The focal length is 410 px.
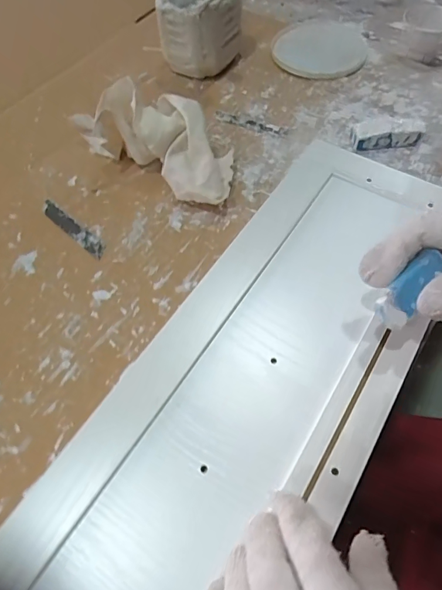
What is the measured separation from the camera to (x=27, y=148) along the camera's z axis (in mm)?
463

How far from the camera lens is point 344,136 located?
0.463 m

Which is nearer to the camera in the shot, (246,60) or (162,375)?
(162,375)

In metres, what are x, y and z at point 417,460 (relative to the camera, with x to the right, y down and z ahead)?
(0.165, 0.139, 0.346)

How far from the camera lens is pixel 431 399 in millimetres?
1103

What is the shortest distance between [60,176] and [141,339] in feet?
0.728

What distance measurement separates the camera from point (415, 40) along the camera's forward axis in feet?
1.693

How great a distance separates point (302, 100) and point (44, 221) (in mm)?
334

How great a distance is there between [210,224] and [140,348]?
0.470 ft

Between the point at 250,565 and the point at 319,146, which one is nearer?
the point at 250,565

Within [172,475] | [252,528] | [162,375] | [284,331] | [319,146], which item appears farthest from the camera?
[319,146]

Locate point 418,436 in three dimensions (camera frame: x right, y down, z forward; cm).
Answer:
(17.9, 12.8, 37.2)

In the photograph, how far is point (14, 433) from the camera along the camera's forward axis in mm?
306

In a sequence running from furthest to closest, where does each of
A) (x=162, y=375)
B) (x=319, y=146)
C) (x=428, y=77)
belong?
1. (x=428, y=77)
2. (x=319, y=146)
3. (x=162, y=375)

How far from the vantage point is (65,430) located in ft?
0.999

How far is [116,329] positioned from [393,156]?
1.125 feet

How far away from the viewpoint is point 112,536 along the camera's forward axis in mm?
259

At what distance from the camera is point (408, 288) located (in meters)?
0.284

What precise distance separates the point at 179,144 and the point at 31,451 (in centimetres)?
29.4

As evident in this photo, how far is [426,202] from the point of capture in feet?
1.299

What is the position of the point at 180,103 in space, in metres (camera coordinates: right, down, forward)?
(-0.039, -0.184, 0.395)

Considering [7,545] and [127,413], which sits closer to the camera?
[7,545]

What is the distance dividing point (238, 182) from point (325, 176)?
90 millimetres
